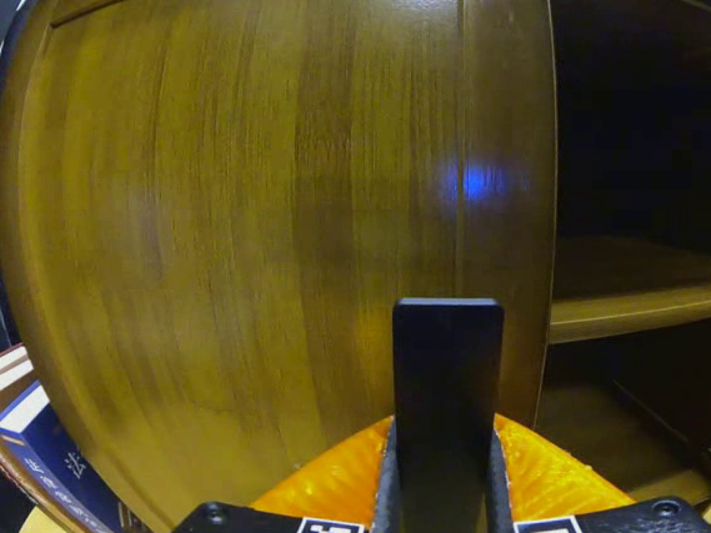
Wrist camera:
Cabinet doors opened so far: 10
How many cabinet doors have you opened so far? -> I have opened 10 cabinet doors so far.
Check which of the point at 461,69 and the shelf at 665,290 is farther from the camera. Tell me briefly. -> The shelf at 665,290.
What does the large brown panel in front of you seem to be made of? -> Wood, or a wood veneer
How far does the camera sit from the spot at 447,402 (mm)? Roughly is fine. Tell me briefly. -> About 116 millimetres.
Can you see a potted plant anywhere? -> No, none in view
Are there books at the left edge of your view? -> Yes, there are some books at the lower left.
